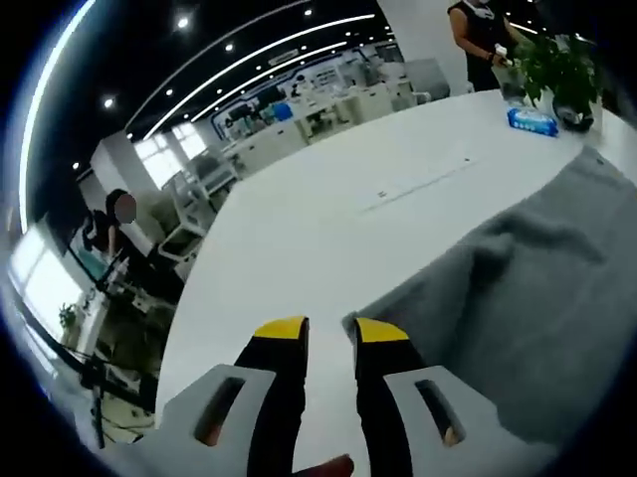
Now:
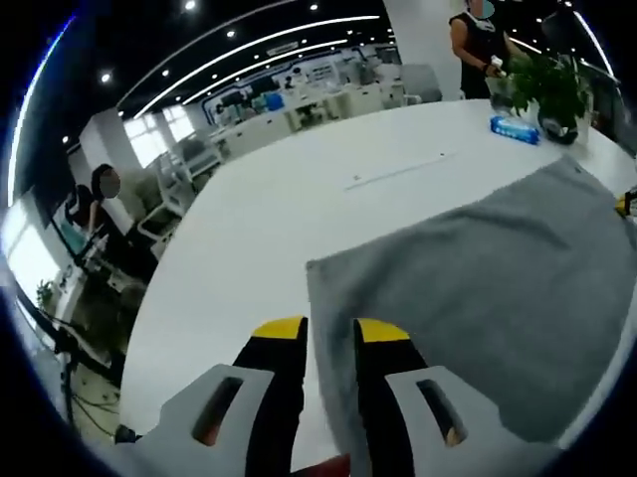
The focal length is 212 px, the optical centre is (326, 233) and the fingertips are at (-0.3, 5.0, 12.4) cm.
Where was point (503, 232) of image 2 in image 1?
[538, 245]
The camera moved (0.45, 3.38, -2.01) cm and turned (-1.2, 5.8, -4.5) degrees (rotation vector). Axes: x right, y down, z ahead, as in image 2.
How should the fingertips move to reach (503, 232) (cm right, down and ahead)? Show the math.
Match in image 1: (538, 245)
Lens distortion: too large to triangulate
Estimated depth ≈ 20.1 cm
Right of the camera ≈ 22.6 cm
Down from the camera ≈ -0.2 cm
Offset = (right, down, depth) - fingertips = (22.6, -0.2, 20.1) - (-0.3, 5.0, 12.4) = (22.9, -5.2, 7.7) cm
Would the fingertips close on that exact spot? no
